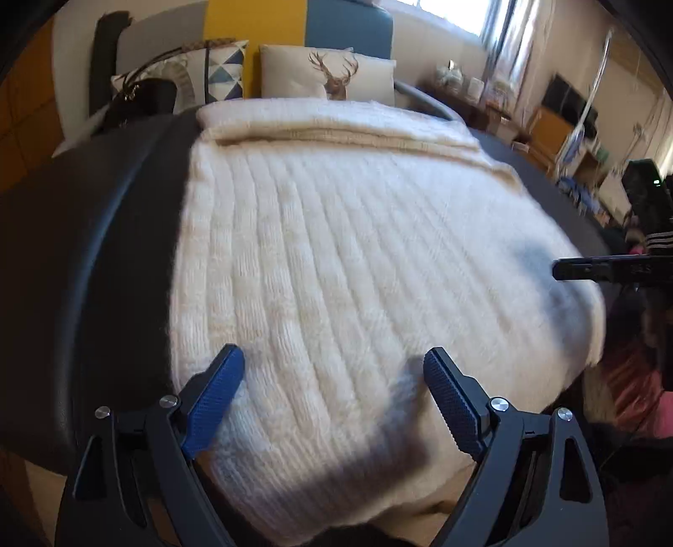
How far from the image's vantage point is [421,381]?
0.119 meters

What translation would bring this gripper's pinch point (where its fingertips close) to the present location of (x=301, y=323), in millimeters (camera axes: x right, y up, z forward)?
(-15, 13, 2)

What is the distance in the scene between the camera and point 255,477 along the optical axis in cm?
8.5

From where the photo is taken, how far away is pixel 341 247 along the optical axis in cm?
17.3

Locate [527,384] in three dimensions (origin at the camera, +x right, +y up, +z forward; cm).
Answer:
(12.8, -6.8, 12.3)

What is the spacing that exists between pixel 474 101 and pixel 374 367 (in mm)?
1537

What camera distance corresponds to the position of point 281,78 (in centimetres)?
65.4

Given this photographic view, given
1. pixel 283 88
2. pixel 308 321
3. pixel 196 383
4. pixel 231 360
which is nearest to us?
pixel 196 383

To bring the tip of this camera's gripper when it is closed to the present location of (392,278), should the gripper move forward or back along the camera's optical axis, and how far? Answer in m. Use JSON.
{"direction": "forward", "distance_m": 0.030}

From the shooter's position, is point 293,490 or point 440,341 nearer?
point 293,490

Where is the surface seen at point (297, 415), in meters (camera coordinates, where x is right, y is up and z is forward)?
(-0.015, -0.060, 0.104)

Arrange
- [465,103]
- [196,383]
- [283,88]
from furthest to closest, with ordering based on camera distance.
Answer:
[465,103]
[283,88]
[196,383]

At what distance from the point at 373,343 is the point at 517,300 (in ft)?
0.428

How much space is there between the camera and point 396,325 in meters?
0.140

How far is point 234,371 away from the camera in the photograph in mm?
101

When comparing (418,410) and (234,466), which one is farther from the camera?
(418,410)

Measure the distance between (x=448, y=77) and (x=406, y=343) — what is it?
1.570 metres

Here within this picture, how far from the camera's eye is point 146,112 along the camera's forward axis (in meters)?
0.498

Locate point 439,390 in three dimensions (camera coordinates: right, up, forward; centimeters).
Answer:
(4.5, -4.5, 9.4)

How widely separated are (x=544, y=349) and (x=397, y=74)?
1470mm

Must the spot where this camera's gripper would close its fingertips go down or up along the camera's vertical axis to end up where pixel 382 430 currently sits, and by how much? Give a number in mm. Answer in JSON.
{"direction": "down", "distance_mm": 34}

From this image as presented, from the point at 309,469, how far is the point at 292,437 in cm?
1.7

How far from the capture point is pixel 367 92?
75.3 cm

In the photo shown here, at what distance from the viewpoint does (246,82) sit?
671mm

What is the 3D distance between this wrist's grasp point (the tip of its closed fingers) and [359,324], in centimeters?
2.0
